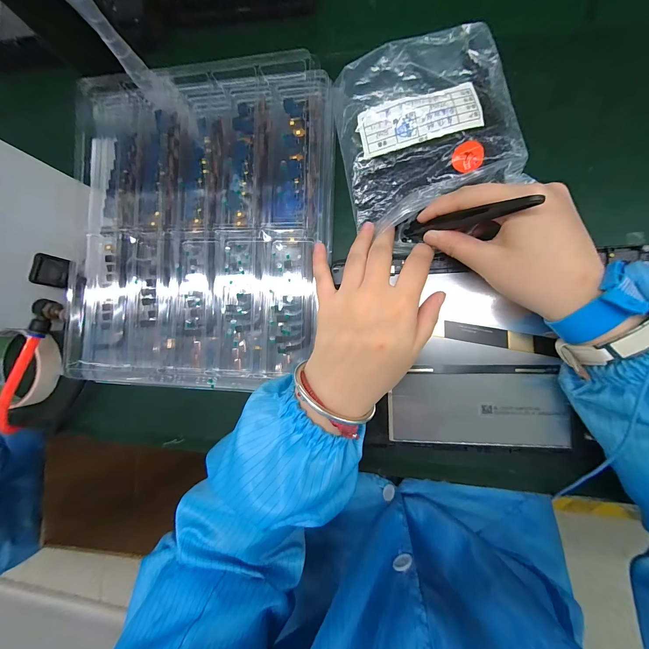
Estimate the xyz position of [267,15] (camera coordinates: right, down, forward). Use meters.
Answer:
(-0.056, -0.305, 0.284)

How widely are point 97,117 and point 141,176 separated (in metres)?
0.07

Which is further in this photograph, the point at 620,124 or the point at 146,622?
the point at 620,124

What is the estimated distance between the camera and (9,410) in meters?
0.29

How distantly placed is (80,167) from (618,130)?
469mm

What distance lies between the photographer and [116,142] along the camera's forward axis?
26.0cm

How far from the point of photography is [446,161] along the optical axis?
9.45 inches

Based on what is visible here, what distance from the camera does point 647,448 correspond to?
16.5 cm

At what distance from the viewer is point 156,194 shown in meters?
0.26

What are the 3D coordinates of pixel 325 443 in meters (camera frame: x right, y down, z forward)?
(0.000, 0.077, 0.186)

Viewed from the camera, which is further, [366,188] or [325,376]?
[366,188]

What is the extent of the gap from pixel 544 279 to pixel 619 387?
76mm

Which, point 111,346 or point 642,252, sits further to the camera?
point 111,346

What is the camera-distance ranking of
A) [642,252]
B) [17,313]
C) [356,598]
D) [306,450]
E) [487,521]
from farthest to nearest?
[487,521] → [17,313] → [356,598] → [642,252] → [306,450]

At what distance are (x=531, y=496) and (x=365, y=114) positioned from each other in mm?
483

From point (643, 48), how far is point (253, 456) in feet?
1.45

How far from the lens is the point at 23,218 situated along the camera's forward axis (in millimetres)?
244

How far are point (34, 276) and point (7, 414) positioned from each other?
145 mm

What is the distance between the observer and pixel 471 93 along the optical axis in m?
0.23

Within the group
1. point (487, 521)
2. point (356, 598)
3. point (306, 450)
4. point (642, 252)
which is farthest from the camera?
point (487, 521)

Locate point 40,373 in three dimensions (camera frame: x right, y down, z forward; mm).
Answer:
(-288, 50, 291)

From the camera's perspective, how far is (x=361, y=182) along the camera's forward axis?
251 mm

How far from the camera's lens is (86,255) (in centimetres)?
26.1
